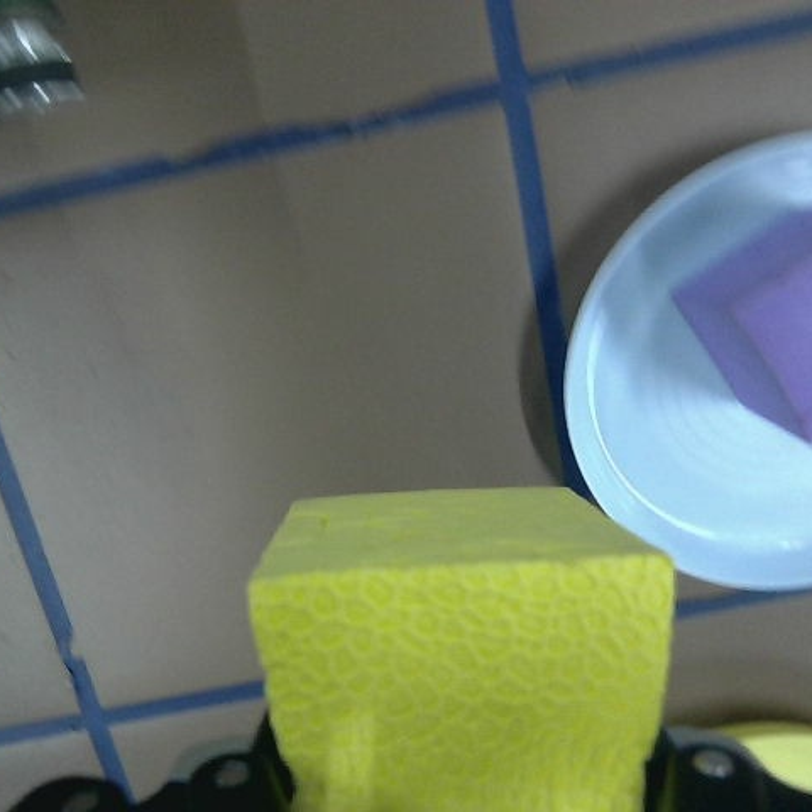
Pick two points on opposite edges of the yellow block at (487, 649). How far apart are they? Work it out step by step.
Physical span ≈ 6.1 cm
Edges: (257, 649), (669, 649)
Span in pixels = 669 − 257 = 412 px
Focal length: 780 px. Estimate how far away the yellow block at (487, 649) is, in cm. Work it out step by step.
Distance from the camera = focal length × physical span / span in pixels = 780 × 6.1 / 412 = 11.5 cm
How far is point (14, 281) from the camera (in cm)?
31.0
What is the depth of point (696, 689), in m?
0.39
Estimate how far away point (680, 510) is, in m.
0.35
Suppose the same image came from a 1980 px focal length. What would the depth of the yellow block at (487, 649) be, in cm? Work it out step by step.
Distance from the camera = focal length × physical span / span in pixels = 1980 × 6.1 / 412 = 29.3 cm
